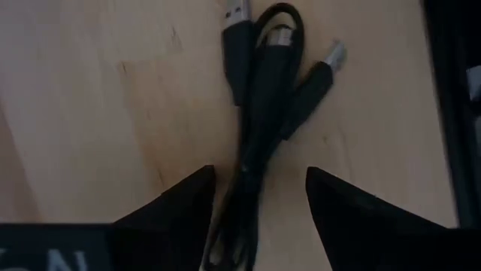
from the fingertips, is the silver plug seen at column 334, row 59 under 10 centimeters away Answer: Yes
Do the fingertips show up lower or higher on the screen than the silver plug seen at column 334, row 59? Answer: Lower
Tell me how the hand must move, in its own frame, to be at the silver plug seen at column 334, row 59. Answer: Right: 3.4 centimeters / up: 5.1 centimeters / forward: 2.5 centimeters
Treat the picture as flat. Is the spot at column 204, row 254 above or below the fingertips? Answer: Below
